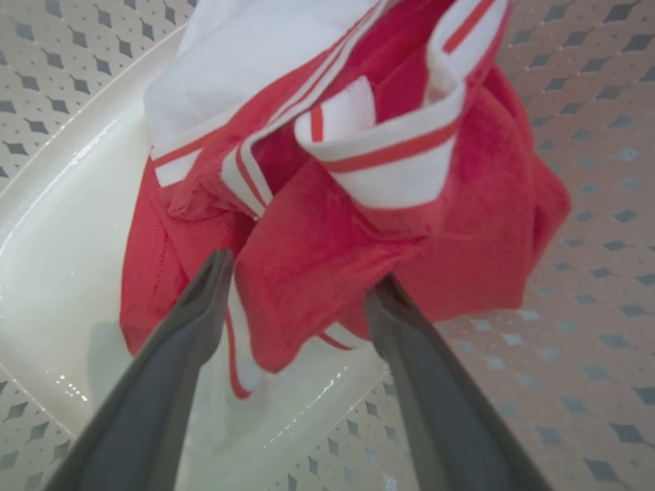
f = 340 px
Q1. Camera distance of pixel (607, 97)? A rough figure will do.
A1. 13 cm.

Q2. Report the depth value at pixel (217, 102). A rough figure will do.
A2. 12 cm.

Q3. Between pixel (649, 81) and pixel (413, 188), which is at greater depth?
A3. Pixel (649, 81).

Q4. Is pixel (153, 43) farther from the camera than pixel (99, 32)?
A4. Yes.

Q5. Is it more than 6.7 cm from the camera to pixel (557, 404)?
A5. Yes.

